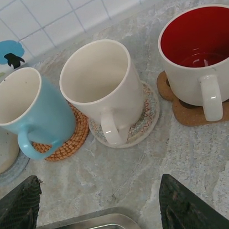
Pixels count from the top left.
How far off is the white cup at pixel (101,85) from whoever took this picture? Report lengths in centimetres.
28.9 centimetres

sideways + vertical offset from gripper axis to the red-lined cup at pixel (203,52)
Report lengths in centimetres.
right: 13.4 centimetres, up: 1.6 centimetres

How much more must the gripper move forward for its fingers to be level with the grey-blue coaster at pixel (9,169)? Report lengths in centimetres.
20.0 centimetres

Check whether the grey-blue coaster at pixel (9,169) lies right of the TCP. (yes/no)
no

